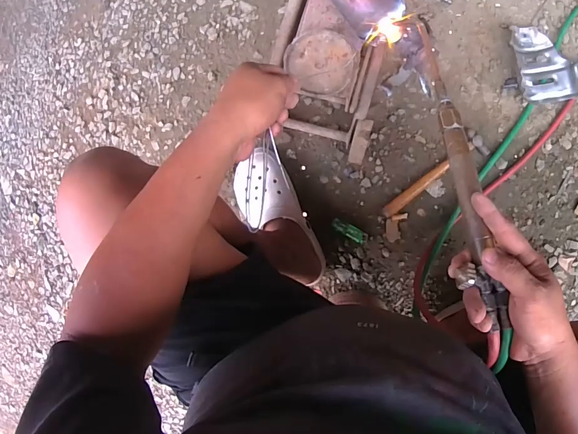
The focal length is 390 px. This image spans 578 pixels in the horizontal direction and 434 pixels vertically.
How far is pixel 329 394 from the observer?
0.276 meters

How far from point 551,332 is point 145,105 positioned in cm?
91.4

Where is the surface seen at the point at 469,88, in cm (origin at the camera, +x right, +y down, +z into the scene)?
(37.8, -27.6, 72.8)

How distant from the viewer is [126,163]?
0.409 m

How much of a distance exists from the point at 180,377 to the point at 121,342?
0.164 m

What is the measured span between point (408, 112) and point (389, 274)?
0.342 meters

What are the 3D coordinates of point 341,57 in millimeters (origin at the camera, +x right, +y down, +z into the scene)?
(77, -257, 587)

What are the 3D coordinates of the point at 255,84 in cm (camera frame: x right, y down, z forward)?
(-3.7, -13.0, 37.1)

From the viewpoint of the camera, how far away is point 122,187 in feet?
1.216

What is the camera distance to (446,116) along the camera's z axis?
398 mm

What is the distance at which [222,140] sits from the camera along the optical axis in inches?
14.02

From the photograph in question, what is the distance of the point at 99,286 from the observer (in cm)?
29.4

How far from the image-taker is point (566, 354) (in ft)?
0.941

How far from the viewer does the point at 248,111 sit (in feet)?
1.199

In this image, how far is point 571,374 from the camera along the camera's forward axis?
0.932 ft

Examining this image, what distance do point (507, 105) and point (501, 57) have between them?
0.115 m
